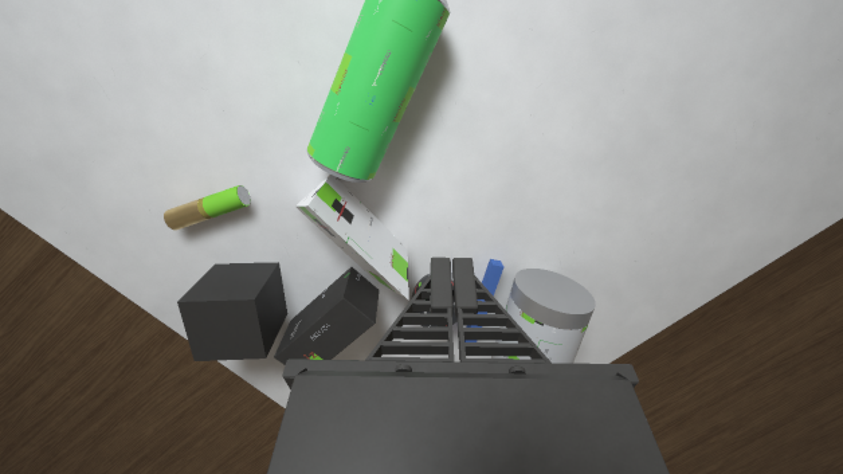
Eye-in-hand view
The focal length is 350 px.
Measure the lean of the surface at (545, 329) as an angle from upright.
about 65°
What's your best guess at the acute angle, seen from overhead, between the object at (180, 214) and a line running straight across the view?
about 18°
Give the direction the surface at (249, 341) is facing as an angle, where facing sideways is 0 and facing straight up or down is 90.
about 90°
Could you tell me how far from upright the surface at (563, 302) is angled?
about 0°
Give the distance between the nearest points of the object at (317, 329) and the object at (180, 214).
about 101mm
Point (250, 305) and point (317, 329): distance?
about 56mm
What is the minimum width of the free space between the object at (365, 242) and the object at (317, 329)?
about 4mm
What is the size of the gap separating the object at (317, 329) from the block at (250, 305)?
about 6mm
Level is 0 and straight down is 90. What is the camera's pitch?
about 64°
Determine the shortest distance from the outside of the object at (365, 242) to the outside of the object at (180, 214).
about 35mm
